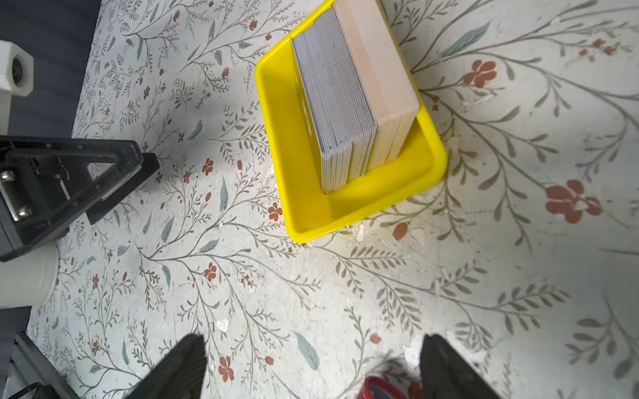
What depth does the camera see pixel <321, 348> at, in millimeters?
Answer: 201 millimeters
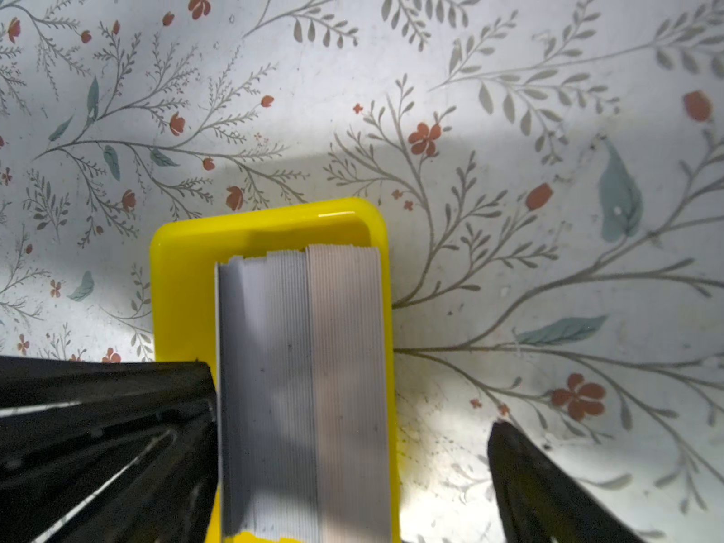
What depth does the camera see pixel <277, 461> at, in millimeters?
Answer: 95 millimeters
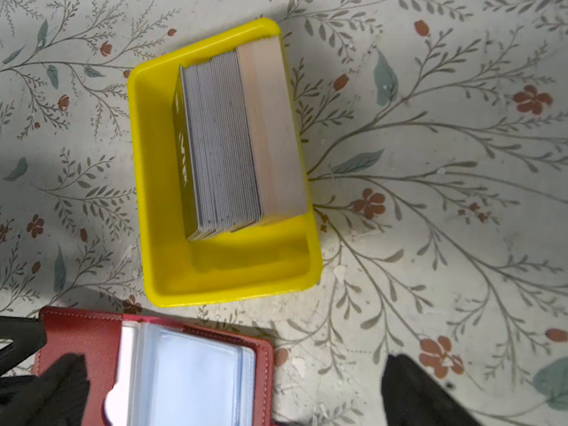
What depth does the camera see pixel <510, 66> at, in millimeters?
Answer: 192 millimeters
